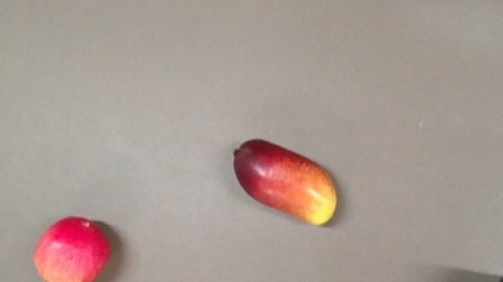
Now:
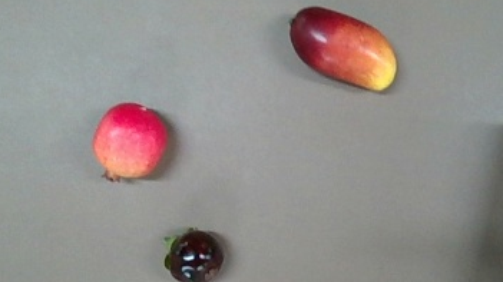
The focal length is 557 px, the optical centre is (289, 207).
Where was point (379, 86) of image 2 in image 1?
[317, 220]
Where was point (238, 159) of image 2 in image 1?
[178, 278]
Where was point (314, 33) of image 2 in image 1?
[254, 166]
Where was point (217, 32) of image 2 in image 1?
[170, 154]
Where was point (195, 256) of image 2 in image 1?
out of view
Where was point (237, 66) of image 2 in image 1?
[186, 188]
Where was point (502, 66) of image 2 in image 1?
[450, 208]
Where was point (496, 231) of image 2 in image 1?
out of view
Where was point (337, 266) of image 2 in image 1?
out of view
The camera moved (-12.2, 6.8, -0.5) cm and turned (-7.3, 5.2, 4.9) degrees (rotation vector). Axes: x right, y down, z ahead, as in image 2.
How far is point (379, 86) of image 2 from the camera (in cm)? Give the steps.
Match in image 1: (317, 220)
Lens distortion: small
Corrected for the turn = (317, 220) rotated by (7.3, -5.2, -4.9) degrees = (264, 149)
Disparity in x = 264 − 379 = -115 px
Pixels from centre = 264 − 289 = -25 px
Depth = (focal length × move right − pixels from centre × move ahead) / disparity = (557 × (-12.2) − (-25) × (-0.5)) / (-115) = (-6795.4 − 12.5) / (-115) = -6807.9 / (-115) = 59.2 cm
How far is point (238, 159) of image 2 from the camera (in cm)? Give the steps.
Match in image 1: (178, 278)
Lens distortion: small
Corrected for the turn = (178, 278) rotated by (7.3, -5.2, -4.9) degrees = (129, 219)
Disparity in x = 129 − 238 = -109 px
Pixels from centre = 129 − 289 = -160 px
Depth = (focal length × move right − pixels from centre × move ahead) / disparity = (557 × (-12.2) − (-160) × (-0.5)) / (-109) = (-6795.4 − 80) / (-109) = -6875.4 / (-109) = 63.1 cm
